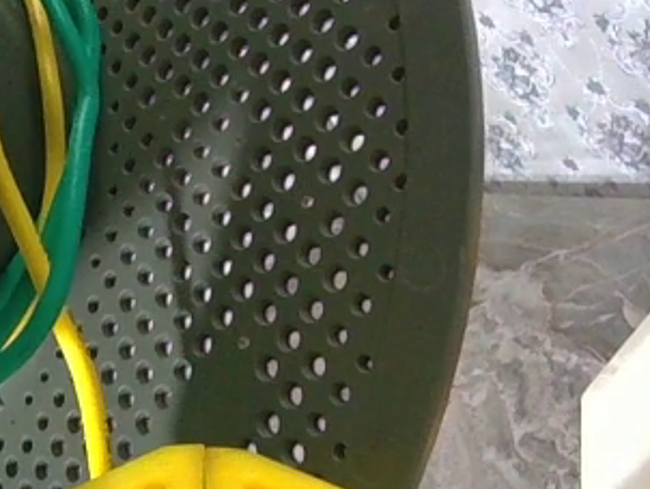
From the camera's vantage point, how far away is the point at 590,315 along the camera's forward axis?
541 millimetres

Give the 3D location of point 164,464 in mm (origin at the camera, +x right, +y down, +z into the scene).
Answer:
(-17, 23, 87)

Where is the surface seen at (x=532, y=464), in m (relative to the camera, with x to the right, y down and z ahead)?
(0.107, 0.115, 0.473)

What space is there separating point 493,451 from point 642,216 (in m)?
0.201

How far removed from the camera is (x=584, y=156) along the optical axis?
646 millimetres

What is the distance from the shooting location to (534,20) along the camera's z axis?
0.580 metres

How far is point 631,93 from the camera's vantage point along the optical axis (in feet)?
1.881

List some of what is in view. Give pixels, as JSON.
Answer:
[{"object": "yellow cable", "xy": [82, 403]}, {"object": "green cable", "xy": [87, 106]}]

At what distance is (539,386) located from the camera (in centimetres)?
51.6

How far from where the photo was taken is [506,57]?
2.052ft

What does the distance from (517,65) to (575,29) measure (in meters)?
0.064

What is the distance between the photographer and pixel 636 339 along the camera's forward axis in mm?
385

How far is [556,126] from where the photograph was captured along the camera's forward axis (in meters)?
0.644
